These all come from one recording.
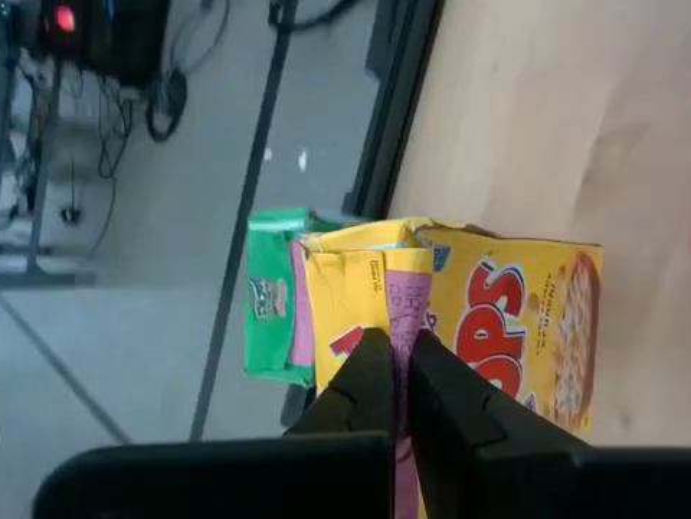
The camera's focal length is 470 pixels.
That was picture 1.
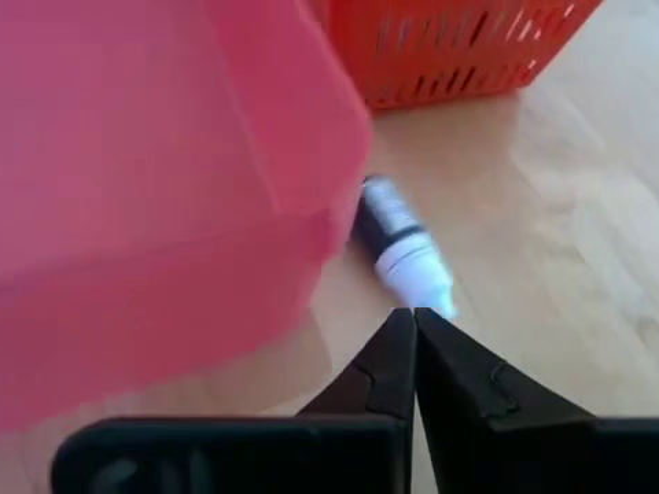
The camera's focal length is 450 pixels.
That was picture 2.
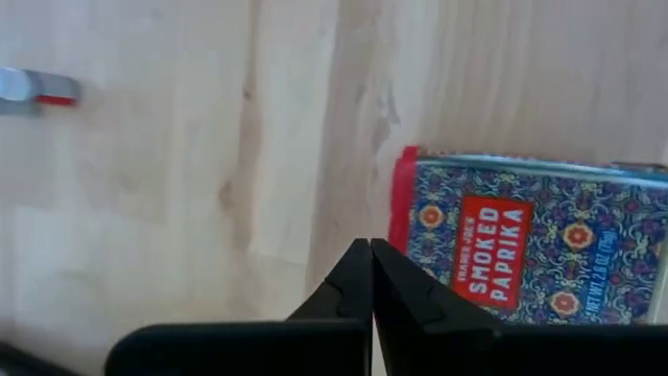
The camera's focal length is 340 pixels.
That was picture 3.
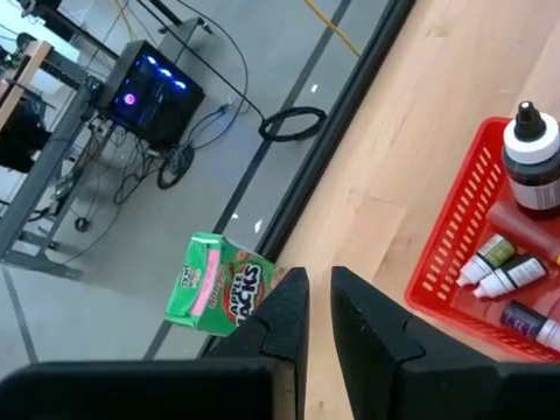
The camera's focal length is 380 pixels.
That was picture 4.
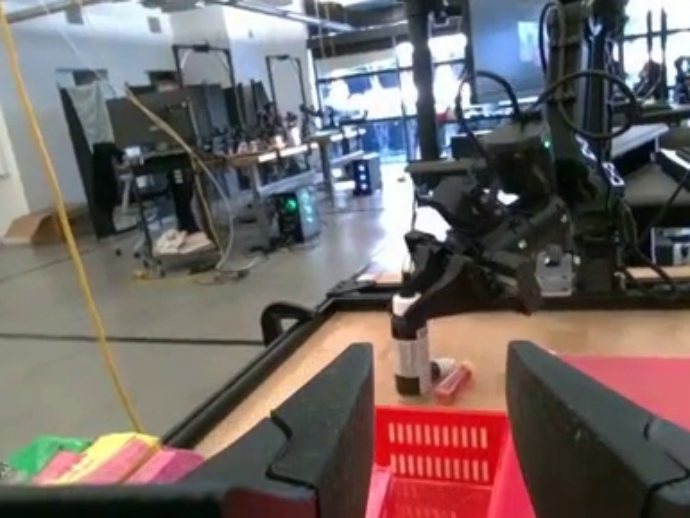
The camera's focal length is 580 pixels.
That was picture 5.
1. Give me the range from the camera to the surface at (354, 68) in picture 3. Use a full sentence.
Judging by eye, the surface at (354, 68) in picture 3 is 158 millimeters from the camera.
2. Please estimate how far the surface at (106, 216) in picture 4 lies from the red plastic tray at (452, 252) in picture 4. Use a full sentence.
The Euclidean distance from the surface at (106, 216) in picture 4 to the red plastic tray at (452, 252) in picture 4 measures 2736 millimeters.
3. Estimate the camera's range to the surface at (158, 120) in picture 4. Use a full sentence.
From the lens, the surface at (158, 120) in picture 4 is about 2350 millimeters away.
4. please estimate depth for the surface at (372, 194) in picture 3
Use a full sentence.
The range from the camera to the surface at (372, 194) in picture 3 is 165 millimeters.
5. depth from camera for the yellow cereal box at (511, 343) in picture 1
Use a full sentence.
The depth of the yellow cereal box at (511, 343) in picture 1 is 145 millimeters.
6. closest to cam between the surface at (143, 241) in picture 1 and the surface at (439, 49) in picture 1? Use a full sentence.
Of the surface at (143, 241) in picture 1 and the surface at (439, 49) in picture 1, the one in front from the camera's view is the surface at (439, 49) in picture 1.
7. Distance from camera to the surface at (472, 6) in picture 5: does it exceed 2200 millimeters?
no
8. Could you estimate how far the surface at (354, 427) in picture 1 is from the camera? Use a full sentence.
From where the picture was taken, the surface at (354, 427) in picture 1 is about 62 millimeters away.
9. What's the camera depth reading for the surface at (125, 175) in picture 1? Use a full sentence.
Along the camera's viewing axis, the surface at (125, 175) in picture 1 is 2287 millimeters out.
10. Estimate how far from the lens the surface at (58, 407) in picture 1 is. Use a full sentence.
The image puts the surface at (58, 407) in picture 1 at a depth of 2689 millimeters.
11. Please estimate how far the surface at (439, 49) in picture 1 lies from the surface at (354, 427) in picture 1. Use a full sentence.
Measured point to point, the surface at (439, 49) in picture 1 and the surface at (354, 427) in picture 1 are 282 millimeters apart.
